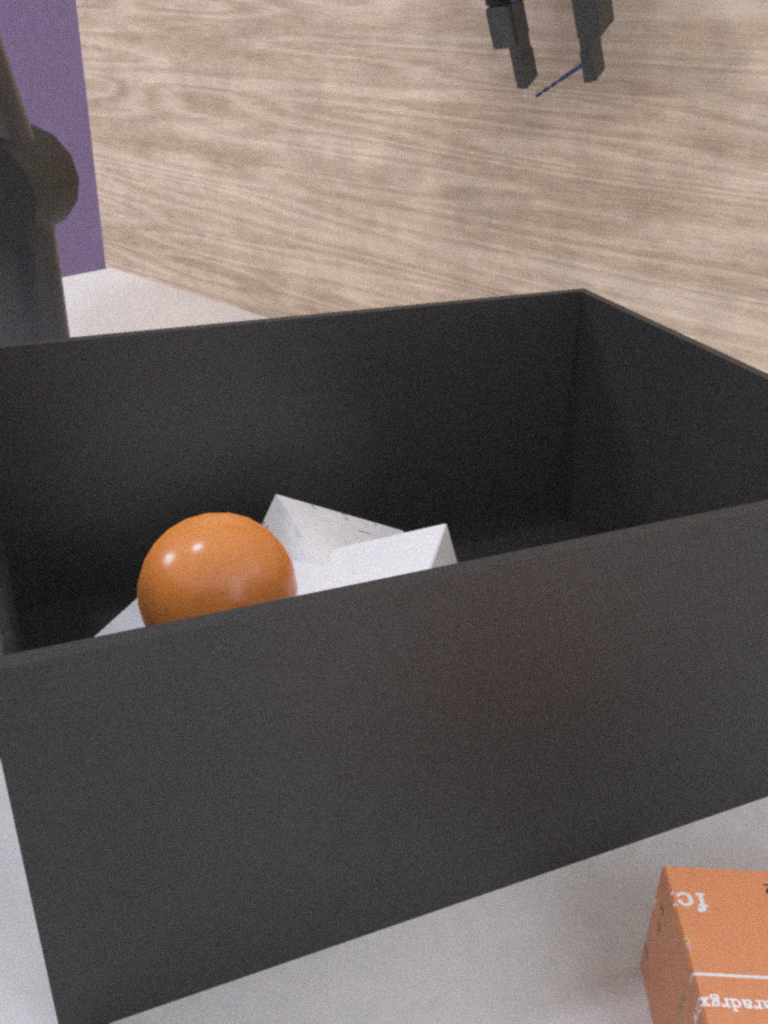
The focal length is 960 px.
Tell me: the spot at pixel column 125, row 578 or the spot at pixel column 32, row 149, which is nearer the camera? Answer: the spot at pixel column 125, row 578
Which one is more distant from the lens: the spot at pixel column 29, row 113 or the spot at pixel column 549, row 987? Answer: the spot at pixel column 29, row 113
Relative to the camera, is the spot at pixel column 373, row 396 nearer than the spot at pixel column 765, row 741? Return a boolean. Answer: false
Compute the depth of the spot at pixel column 602, row 471 in camera coordinates. Answer: 66 cm
Taking depth into account, what's the distance between the spot at pixel column 373, row 396 and the spot at pixel column 602, row 471? Answer: 17 cm
What's the length of the vector from the spot at pixel column 549, row 987 to the spot at pixel column 29, row 113? Answer: 336 cm
How far is the spot at pixel column 125, row 578 located from the spot at pixel column 32, row 149? Answer: 42 cm
